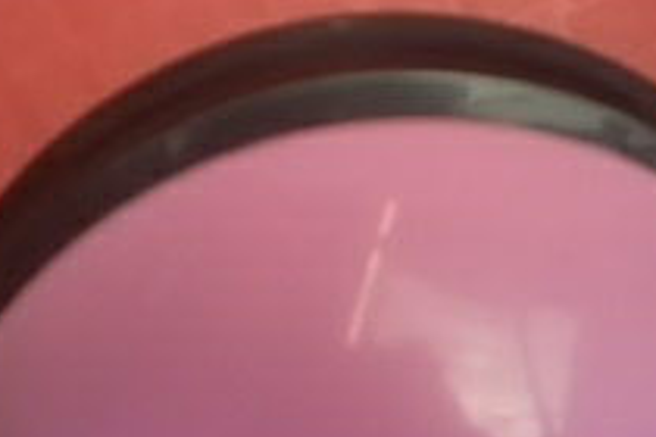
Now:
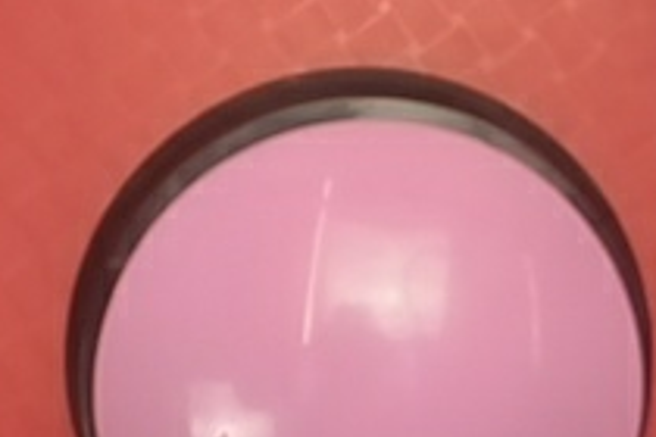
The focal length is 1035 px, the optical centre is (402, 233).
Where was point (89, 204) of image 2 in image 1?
out of view
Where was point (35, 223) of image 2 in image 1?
out of view
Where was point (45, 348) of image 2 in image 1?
out of view
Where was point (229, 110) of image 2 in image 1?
[235, 63]
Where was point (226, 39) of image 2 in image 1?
out of view
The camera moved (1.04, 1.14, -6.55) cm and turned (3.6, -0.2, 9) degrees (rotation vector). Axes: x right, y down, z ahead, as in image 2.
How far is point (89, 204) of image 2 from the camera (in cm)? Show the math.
Match in image 1: out of view, so can't triangulate
Estimated depth ≈ 16.0 cm
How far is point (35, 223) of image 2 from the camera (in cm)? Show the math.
Match in image 1: out of view, so can't triangulate
Estimated depth ≈ 15.9 cm
